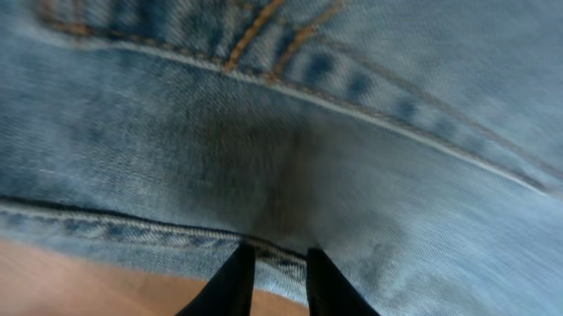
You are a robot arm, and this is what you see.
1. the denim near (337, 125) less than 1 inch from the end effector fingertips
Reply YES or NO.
NO
